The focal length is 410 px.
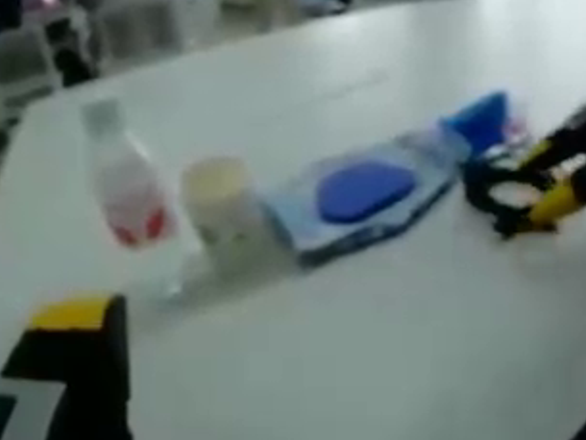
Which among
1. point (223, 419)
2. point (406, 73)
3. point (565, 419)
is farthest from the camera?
point (406, 73)

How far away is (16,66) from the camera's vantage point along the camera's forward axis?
192.8 cm

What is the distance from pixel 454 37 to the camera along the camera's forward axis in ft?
2.921

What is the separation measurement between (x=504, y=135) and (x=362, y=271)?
11.49 inches

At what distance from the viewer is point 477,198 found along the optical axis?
0.368 meters

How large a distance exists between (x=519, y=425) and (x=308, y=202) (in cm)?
28.1

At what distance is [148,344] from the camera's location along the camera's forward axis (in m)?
0.305

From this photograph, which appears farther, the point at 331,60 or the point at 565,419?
the point at 331,60

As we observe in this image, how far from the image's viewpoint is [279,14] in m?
3.109

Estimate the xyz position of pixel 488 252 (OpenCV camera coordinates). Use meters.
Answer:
(0.167, 0.034, 0.325)

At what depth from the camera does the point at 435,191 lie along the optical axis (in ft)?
1.301

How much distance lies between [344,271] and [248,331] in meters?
0.096

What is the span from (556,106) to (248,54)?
718mm

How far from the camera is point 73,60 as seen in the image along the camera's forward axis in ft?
7.041

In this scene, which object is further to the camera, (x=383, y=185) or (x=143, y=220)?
(x=383, y=185)

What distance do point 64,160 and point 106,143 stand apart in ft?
1.350

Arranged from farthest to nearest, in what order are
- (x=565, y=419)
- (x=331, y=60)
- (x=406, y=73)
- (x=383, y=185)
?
(x=331, y=60), (x=406, y=73), (x=383, y=185), (x=565, y=419)

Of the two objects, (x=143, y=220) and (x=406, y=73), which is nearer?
(x=143, y=220)

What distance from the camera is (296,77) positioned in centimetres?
76.1

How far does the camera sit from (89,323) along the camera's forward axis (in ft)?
0.316

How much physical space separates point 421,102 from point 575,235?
35.2cm

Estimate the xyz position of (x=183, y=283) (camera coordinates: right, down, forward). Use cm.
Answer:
(-9.8, 5.9, 35.6)

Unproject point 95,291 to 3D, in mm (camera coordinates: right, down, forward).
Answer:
(-191, 76, 359)
